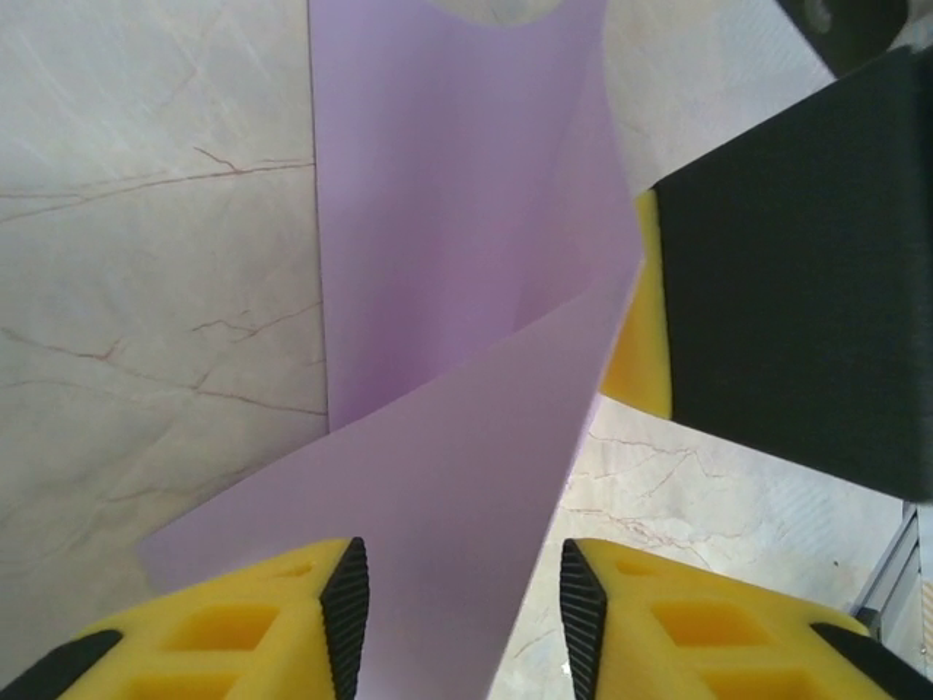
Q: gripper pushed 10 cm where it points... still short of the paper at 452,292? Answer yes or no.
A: No.
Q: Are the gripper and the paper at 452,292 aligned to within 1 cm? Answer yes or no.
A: No.
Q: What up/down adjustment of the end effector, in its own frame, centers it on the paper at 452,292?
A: Up by 2.4 cm.
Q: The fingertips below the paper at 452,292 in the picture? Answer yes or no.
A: Yes.
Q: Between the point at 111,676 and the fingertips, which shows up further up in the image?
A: The fingertips.
